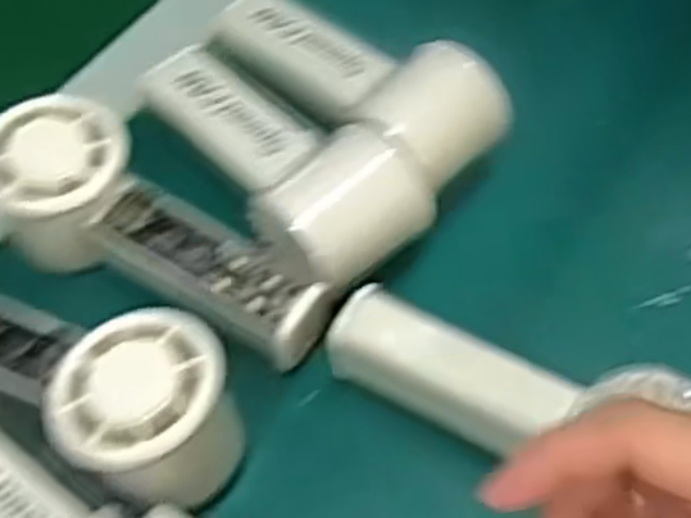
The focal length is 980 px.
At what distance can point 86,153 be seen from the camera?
0.42 metres

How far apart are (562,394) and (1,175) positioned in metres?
0.24

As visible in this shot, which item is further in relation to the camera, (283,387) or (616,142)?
(616,142)

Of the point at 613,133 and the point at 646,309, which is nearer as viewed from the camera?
the point at 646,309

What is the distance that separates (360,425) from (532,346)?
83 millimetres

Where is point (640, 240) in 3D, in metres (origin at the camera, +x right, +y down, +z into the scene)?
(0.137, -0.008, 0.446)

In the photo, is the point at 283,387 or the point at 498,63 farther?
the point at 498,63

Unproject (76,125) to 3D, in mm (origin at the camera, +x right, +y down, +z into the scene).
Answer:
(-111, -56, 421)

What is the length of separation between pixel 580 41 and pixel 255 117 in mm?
189

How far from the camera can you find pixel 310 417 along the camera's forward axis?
41.2 cm

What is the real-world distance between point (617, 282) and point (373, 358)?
0.12 m

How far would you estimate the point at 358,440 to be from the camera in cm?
40.5

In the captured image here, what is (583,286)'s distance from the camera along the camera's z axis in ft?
1.45

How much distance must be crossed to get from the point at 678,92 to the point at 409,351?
0.22m

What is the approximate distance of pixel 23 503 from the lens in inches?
14.32

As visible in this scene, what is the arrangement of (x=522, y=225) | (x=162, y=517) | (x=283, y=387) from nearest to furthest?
(x=162, y=517)
(x=283, y=387)
(x=522, y=225)

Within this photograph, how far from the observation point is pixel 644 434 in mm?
249

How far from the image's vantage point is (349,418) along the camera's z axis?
1.342 feet

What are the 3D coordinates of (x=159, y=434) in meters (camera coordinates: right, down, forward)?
(-0.062, 0.058, 0.350)

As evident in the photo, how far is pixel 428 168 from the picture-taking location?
16.46 inches

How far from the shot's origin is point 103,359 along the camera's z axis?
36.4cm

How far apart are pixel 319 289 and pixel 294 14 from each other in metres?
0.16

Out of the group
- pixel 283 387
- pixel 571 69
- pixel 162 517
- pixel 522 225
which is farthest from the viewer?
pixel 571 69
